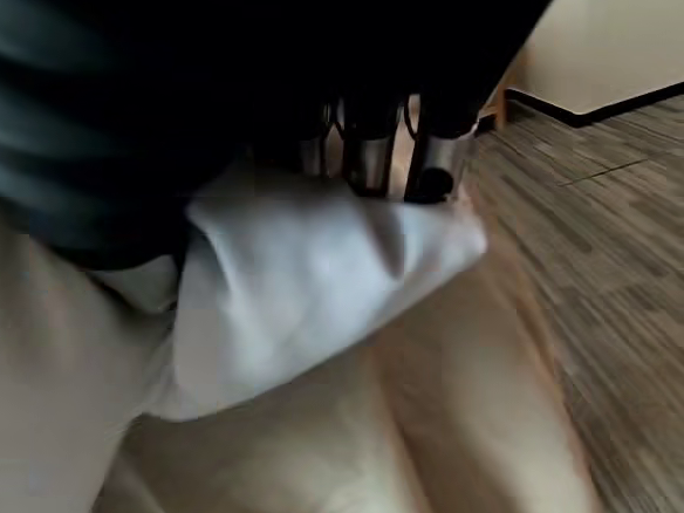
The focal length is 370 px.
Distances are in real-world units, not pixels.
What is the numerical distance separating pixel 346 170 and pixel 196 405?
77mm

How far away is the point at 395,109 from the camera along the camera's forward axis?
9.1 cm

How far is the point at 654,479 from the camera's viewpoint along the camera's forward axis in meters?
0.65

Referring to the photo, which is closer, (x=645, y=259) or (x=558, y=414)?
(x=558, y=414)

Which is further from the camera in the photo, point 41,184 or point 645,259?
point 645,259

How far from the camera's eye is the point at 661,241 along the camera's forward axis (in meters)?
1.12

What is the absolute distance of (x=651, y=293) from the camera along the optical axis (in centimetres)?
98.4

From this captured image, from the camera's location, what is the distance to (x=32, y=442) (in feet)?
0.24

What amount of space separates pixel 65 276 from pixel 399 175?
0.315ft

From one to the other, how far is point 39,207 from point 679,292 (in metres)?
1.26

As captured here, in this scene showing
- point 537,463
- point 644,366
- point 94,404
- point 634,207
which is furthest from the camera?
point 634,207

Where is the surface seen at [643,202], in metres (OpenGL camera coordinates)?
(0.963, 0.173, -1.279)

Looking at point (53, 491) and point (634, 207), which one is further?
point (634, 207)

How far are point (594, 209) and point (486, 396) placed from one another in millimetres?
1396

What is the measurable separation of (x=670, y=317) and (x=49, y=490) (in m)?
1.18

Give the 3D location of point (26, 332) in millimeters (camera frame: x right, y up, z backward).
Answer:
(-68, -16, -74)

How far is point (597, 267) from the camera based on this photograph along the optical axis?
1094mm

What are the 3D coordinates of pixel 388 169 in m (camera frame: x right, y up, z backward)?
(0.013, 0.025, -0.111)

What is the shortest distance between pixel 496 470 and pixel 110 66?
0.576 ft

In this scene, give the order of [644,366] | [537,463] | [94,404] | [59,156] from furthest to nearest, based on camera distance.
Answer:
[644,366]
[537,463]
[94,404]
[59,156]

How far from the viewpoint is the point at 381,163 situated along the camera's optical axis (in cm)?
10.5

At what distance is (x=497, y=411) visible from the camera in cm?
15.7

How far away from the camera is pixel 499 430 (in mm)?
153
